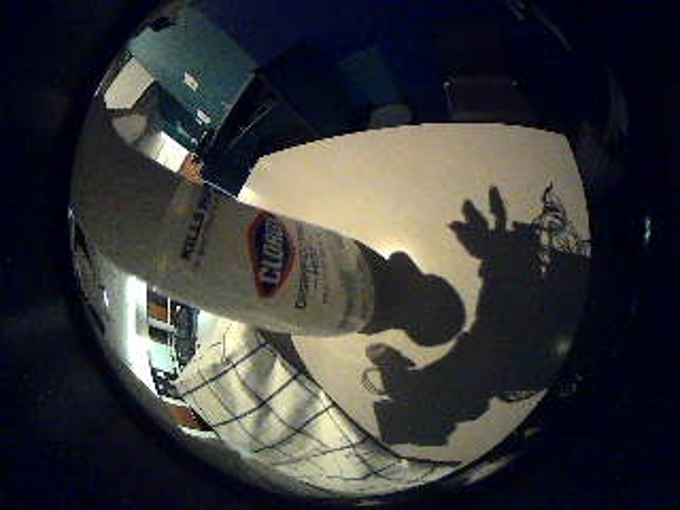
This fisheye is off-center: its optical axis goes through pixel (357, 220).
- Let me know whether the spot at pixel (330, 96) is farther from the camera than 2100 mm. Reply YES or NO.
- NO
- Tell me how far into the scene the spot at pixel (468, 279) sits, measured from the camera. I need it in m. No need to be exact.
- I'd estimate 0.11 m.
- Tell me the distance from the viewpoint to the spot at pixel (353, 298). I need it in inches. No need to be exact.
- Somewhere near 4 in.
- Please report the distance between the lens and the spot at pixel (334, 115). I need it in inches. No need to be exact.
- I'd estimate 41 in.
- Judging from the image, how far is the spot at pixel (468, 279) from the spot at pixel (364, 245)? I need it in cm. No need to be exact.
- roughly 11 cm
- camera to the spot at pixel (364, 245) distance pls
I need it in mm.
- It's roughly 172 mm from the lens.
